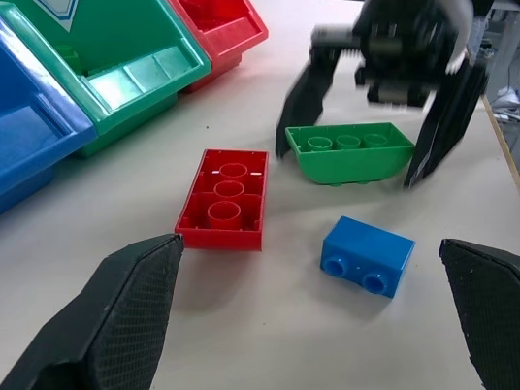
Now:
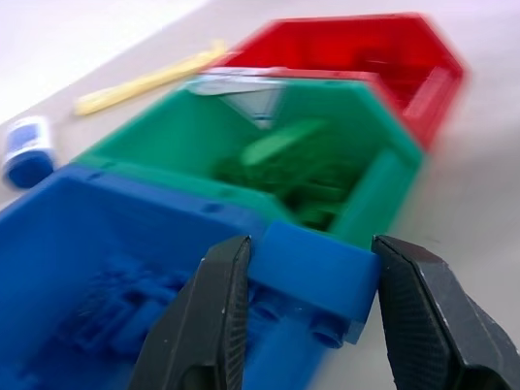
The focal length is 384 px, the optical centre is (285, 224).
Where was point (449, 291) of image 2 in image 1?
on the gripper
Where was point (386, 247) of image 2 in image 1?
on the gripper
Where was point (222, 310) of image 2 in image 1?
on the gripper
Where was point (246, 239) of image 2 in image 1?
on the gripper
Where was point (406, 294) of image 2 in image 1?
on the gripper
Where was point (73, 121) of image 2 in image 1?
out of view
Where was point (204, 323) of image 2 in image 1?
on the gripper
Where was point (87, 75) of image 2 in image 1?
out of view
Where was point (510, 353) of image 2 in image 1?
on the gripper
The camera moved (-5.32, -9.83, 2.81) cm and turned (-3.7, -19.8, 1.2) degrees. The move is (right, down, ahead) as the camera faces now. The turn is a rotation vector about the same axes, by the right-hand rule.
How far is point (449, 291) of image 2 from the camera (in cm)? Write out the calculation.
Same point in image 1: it moves with the camera, so can't triangulate
Estimated depth: about 6.9 cm
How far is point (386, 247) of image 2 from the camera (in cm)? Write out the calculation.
Same point in image 1: it moves with the camera, so can't triangulate
Estimated depth: about 8.8 cm
